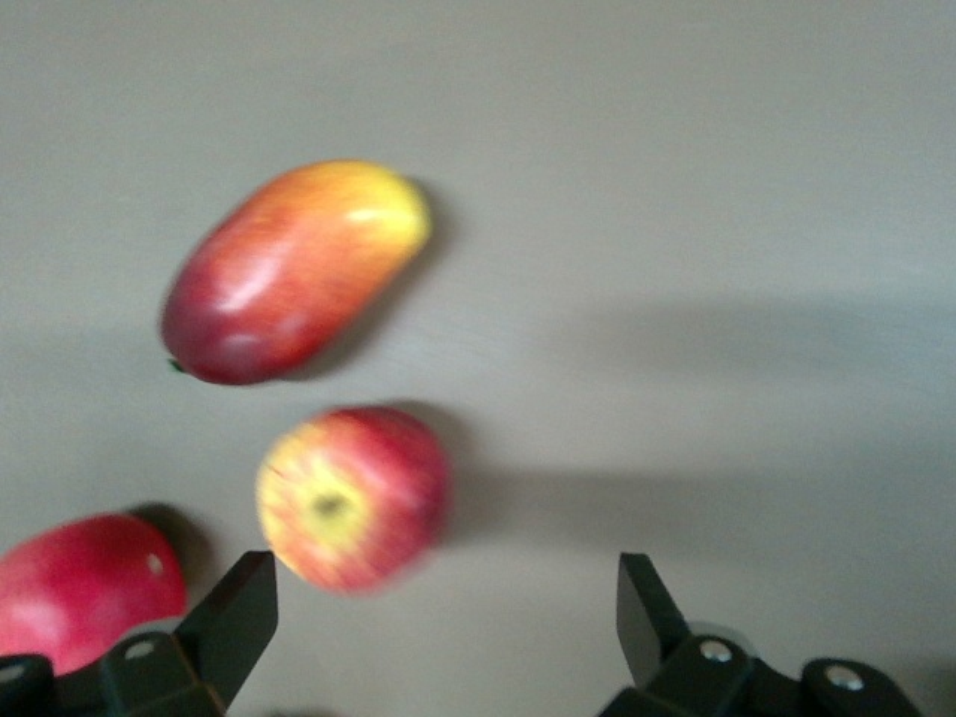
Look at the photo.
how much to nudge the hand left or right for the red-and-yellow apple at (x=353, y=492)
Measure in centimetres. left by 3.6 centimetres
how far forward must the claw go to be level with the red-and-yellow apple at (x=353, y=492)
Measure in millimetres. 44 millimetres
